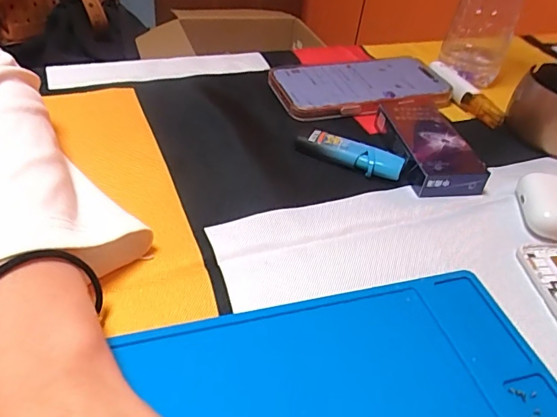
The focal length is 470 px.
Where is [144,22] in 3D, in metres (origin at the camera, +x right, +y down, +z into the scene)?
(-0.341, -0.472, 1.181)

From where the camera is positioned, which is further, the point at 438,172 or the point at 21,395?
the point at 438,172

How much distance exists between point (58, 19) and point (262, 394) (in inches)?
40.24

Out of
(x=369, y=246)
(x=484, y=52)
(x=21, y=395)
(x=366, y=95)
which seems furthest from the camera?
(x=484, y=52)

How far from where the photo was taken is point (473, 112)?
1.442 ft

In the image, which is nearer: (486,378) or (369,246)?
(486,378)

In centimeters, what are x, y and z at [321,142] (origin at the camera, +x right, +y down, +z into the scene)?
(3.3, -5.1, 35.8)

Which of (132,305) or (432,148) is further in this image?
(432,148)

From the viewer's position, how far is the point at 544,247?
0.30m

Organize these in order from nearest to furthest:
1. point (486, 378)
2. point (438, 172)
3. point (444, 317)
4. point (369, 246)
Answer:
point (486, 378) < point (444, 317) < point (369, 246) < point (438, 172)

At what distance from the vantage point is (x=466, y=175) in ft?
1.08

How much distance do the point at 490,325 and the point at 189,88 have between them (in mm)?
313

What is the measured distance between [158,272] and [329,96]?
23.2 cm

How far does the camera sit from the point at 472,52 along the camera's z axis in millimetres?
499

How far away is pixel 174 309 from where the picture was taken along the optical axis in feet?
0.80

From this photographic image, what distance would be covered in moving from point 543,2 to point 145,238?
2.510ft

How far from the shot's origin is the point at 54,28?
3.244ft

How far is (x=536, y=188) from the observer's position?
0.33 meters

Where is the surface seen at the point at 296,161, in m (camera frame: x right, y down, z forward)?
(0.014, -0.037, 0.363)

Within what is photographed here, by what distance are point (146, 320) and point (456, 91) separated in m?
0.36

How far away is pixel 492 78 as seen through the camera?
49.1cm

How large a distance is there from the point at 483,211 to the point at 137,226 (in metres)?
0.24

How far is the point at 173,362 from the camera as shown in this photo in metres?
0.23
